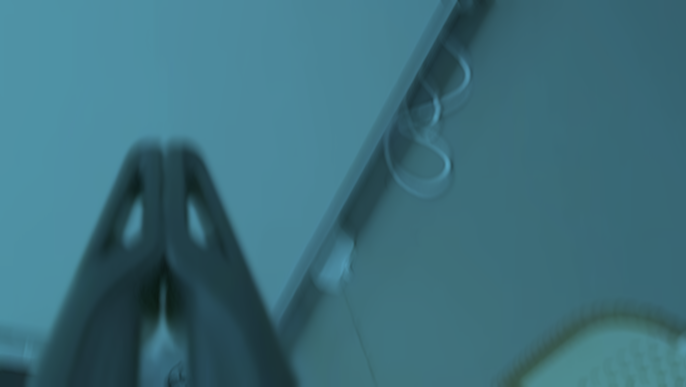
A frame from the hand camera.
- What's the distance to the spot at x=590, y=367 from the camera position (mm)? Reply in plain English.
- The depth is 483 mm.
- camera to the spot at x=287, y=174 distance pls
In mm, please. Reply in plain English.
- 859 mm or so.
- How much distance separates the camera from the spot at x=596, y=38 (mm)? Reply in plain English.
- Looks like 684 mm.
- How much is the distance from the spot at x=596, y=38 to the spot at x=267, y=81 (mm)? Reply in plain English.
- Roughly 348 mm in a straight line.
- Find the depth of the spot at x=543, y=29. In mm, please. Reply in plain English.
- Depth: 745 mm.
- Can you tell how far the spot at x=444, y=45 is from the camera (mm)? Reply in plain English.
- The spot at x=444, y=45 sits about 886 mm away.
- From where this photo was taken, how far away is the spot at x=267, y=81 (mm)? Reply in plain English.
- 764 mm.
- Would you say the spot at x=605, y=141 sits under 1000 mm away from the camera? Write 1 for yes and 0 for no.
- 1
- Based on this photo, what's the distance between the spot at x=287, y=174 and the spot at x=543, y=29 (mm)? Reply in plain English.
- 351 mm
